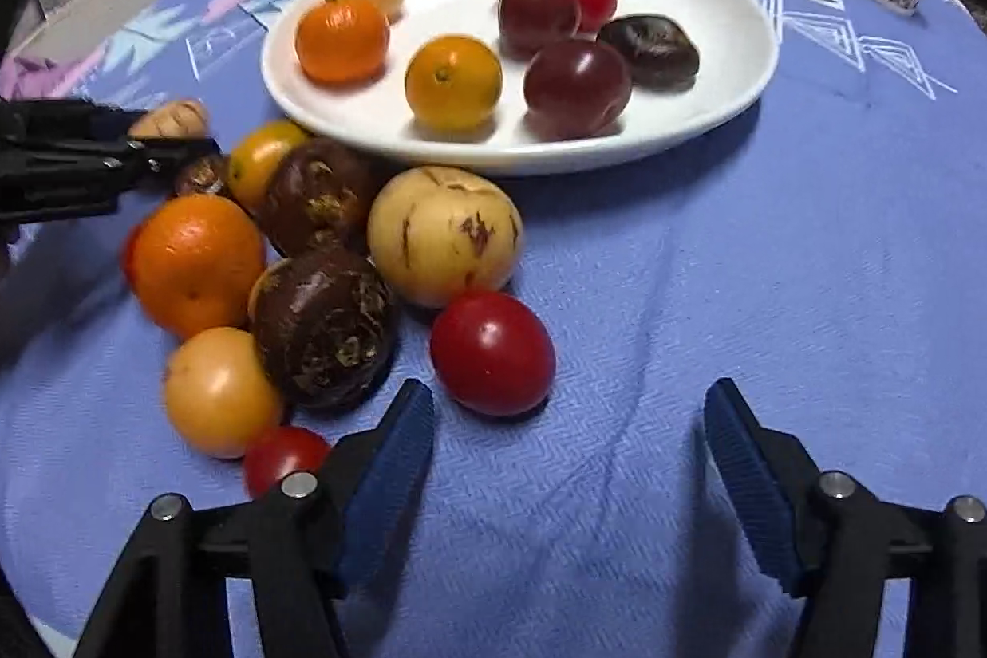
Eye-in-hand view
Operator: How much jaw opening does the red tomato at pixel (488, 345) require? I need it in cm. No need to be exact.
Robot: 3 cm
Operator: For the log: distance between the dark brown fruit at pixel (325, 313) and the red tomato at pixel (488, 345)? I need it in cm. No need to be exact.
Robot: 4 cm
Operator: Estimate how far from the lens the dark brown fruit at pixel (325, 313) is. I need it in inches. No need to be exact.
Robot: 4 in
